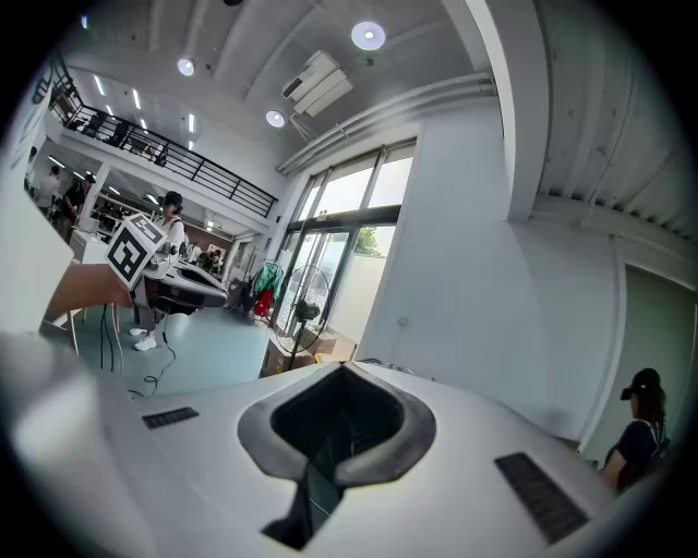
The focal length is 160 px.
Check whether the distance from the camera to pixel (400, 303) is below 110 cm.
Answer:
nope
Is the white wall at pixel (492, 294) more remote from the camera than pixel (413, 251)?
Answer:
nope
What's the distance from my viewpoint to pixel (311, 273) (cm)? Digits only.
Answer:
308
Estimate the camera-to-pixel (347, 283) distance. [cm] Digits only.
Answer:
249
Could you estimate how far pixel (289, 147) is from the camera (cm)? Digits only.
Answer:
418
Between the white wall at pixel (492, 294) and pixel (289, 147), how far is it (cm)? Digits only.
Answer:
608
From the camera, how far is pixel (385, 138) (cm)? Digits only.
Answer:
269
